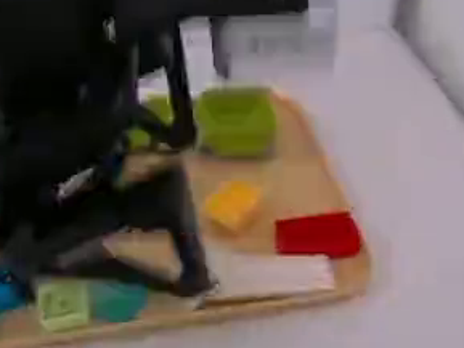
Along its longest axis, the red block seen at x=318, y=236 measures 3 inches.
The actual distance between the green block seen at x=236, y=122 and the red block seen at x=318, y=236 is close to 6 inches.
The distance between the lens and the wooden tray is 17 inches.
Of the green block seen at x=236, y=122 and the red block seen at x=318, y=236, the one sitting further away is the green block.
